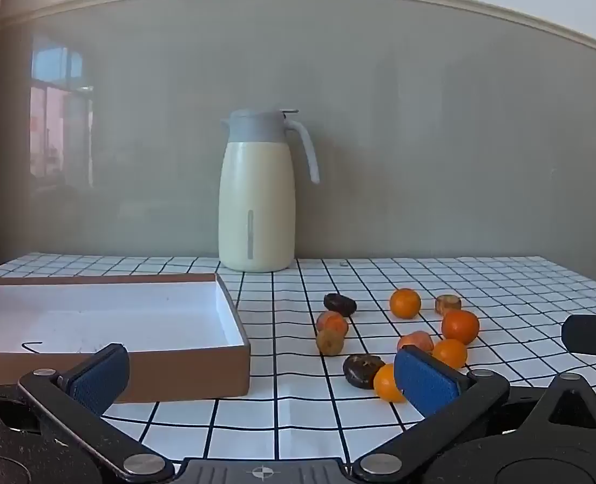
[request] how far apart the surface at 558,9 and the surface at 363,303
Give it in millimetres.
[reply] 919
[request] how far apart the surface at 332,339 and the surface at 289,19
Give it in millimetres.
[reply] 625
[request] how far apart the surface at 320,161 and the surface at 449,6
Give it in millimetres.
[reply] 460
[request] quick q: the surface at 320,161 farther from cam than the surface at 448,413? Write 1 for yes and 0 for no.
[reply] 1
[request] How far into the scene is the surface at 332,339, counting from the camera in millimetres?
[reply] 383
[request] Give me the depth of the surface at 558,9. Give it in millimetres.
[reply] 742
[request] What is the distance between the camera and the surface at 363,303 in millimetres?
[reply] 538
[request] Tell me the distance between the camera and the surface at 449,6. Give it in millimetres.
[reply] 723
